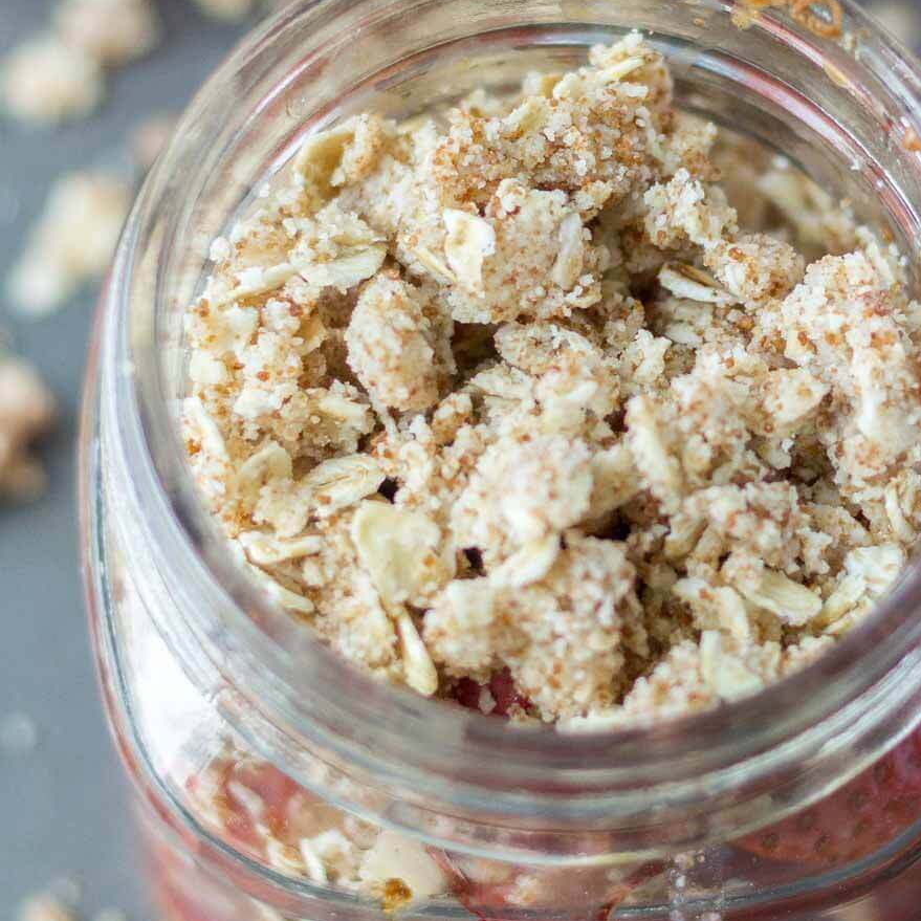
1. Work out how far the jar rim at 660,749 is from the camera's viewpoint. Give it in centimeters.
Approx. 29.5 cm.
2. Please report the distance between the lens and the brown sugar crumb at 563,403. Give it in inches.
Approx. 12.3 in.
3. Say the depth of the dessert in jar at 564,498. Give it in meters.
Approx. 0.306 m.
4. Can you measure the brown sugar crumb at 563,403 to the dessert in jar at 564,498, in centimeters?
Approx. 1.1 cm.
